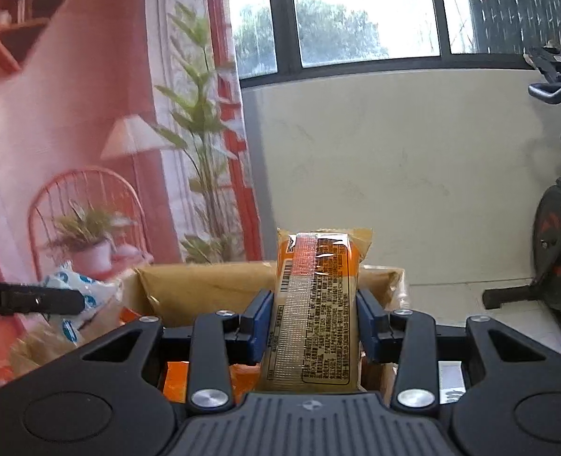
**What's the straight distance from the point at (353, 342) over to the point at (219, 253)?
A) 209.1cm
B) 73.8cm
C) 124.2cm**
C

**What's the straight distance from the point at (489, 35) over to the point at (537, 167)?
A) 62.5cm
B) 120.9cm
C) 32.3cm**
A

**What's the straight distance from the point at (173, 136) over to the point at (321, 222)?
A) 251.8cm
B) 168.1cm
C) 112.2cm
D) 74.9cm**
D

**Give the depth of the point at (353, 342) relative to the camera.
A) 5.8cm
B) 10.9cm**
B

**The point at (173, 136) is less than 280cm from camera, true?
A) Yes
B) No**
A

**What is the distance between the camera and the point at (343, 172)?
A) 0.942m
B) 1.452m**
B

